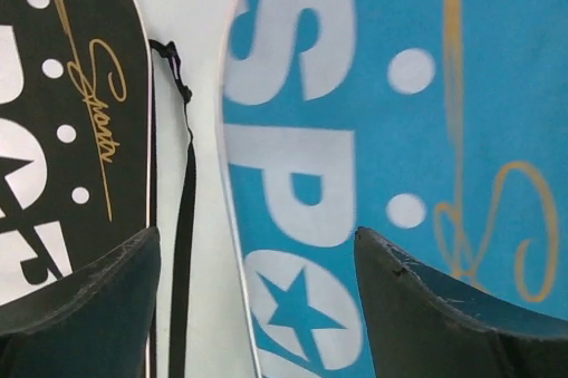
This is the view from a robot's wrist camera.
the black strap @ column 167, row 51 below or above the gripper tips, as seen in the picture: Above.
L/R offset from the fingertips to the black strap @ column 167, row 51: Left: 106 mm.
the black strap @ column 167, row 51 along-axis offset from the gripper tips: 362 mm.
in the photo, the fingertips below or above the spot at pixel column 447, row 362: Above.
